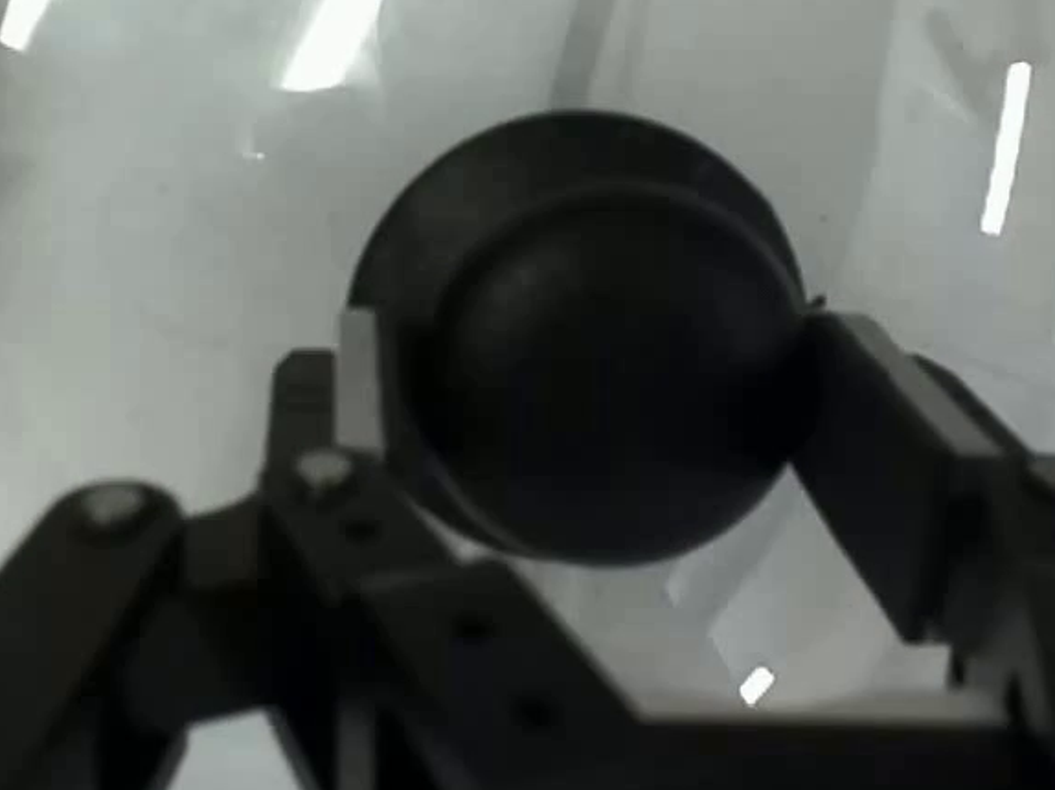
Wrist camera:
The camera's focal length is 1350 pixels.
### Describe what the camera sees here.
A dark gripper reaches in from the bottom of the view, with a finger on each side of a round black object. Behind it is a pale, shiny surface with several bright reflections of light.

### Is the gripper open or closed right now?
The gripper is partly open, with its fingers on either side of a round object.

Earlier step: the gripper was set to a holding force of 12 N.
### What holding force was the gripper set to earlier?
12 N

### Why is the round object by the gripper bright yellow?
It isn't yellow; it's black.

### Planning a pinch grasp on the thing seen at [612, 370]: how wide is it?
My estimate is 5 cm.

